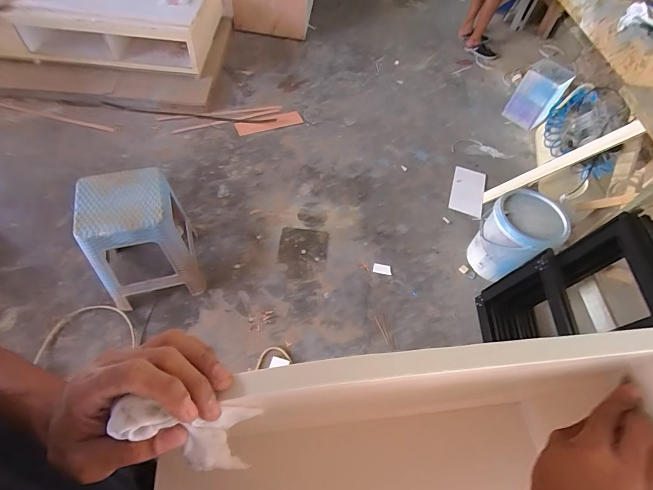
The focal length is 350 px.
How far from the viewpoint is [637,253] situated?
1082 millimetres

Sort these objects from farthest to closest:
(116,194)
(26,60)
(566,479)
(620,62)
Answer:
(26,60) → (620,62) → (116,194) → (566,479)

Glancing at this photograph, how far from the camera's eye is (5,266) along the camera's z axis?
1458 millimetres

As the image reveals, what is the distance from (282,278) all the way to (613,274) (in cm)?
129.2

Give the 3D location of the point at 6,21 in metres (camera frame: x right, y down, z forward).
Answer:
(-1.702, -1.188, 1.852)

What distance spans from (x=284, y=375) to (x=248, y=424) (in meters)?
0.260

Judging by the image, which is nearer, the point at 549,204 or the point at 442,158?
the point at 549,204

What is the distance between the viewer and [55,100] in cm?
198.6

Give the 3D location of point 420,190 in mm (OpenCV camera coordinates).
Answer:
(514, -297, 1907)

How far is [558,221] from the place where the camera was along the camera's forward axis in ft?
4.486

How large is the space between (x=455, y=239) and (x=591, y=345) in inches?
61.25

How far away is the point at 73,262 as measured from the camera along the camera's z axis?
58.28 inches

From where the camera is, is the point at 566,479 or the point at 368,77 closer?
the point at 566,479

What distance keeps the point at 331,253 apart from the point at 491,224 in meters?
0.722

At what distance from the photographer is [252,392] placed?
24.8cm

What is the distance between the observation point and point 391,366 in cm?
25.3

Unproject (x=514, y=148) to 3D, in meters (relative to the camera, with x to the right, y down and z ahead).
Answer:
(1.136, -0.582, 2.104)

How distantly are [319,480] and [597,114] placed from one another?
199.3cm

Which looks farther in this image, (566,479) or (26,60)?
(26,60)

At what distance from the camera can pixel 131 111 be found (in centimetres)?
207.7

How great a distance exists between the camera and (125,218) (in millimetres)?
1130

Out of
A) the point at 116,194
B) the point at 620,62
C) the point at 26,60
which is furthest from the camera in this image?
the point at 26,60

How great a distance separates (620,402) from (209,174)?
1846 millimetres
